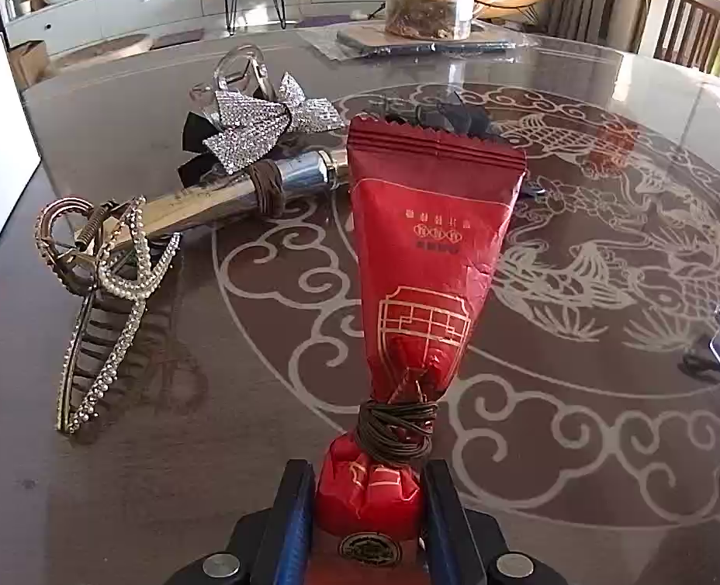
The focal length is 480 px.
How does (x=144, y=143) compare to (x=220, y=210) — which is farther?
(x=144, y=143)

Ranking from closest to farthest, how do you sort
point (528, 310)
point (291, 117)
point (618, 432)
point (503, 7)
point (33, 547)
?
point (33, 547)
point (618, 432)
point (528, 310)
point (291, 117)
point (503, 7)

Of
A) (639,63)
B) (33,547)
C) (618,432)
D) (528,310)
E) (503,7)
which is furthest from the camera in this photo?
(503,7)

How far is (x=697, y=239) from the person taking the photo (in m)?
0.228

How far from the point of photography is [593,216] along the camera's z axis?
0.763 ft

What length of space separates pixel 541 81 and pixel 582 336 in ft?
0.991

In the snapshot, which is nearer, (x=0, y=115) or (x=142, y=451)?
(x=142, y=451)

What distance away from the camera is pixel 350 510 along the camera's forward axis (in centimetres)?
9.8

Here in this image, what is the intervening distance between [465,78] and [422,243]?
1.036 ft

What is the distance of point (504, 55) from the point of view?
42.6cm

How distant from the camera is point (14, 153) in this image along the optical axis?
0.240 meters

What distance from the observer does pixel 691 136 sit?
342 mm

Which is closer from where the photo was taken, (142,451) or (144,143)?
(142,451)

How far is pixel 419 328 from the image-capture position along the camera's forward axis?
10.2 cm

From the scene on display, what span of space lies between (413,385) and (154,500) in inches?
3.50

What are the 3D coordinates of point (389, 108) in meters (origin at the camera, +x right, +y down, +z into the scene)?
(0.020, -0.127, 0.310)

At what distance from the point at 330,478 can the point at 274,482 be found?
0.037m

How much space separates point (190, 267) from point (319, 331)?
0.068m

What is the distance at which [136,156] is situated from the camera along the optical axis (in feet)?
0.886

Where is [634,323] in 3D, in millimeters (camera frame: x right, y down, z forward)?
(117, 10, 180)

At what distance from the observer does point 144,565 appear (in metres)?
0.111

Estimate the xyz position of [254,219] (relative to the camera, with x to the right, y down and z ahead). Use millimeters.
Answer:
(-49, -35, 219)

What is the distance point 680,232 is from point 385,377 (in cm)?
22.7
